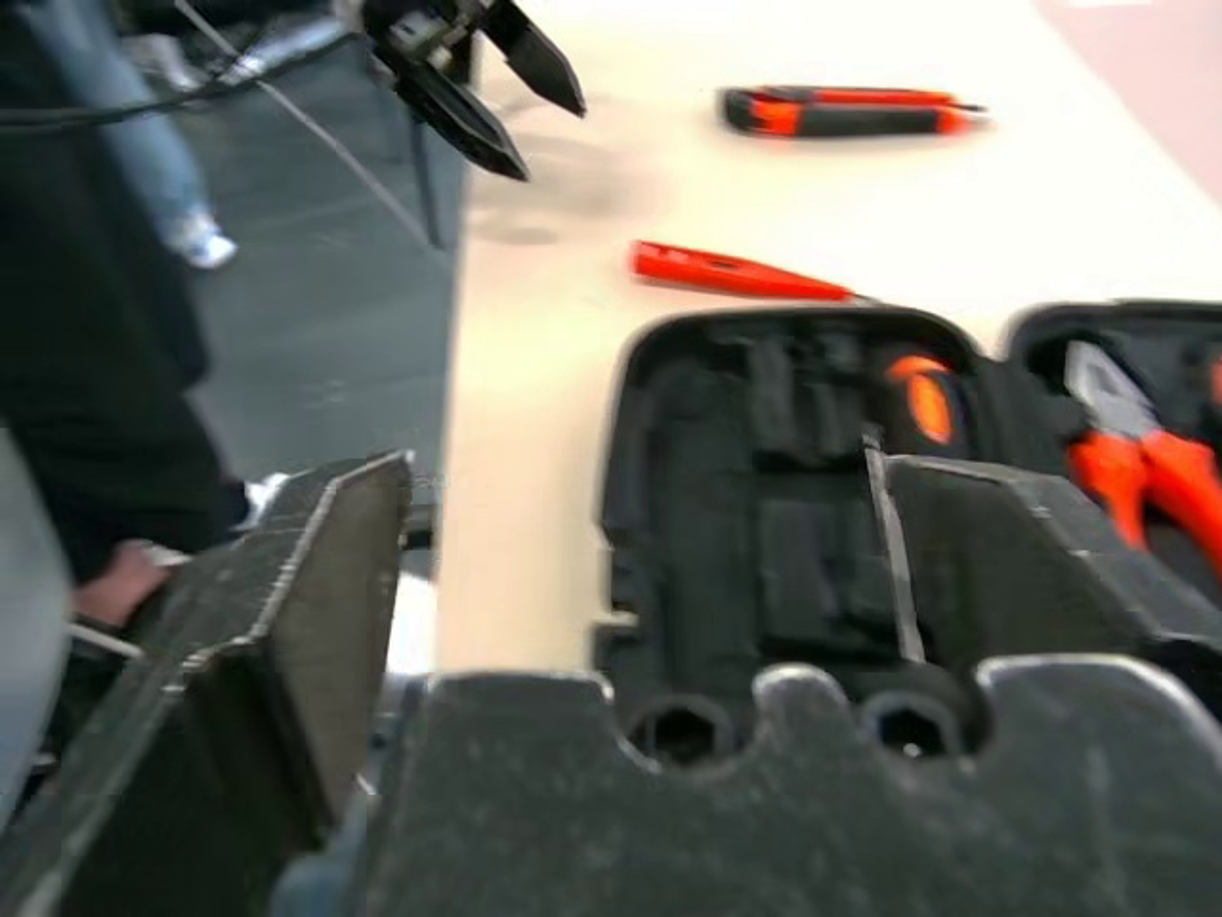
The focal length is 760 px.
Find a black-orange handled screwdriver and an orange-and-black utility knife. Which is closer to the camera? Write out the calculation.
Black-orange handled screwdriver: pixel (659, 262), depth ≈ 36.3 cm
Orange-and-black utility knife: pixel (766, 109), depth ≈ 44.1 cm
Compare the depths: 36.3 < 44.1
Answer: black-orange handled screwdriver
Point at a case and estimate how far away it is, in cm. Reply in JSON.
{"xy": [749, 564], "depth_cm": 26.4}
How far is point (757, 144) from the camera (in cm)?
44.4
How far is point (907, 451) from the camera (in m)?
0.27
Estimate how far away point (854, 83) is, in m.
0.48
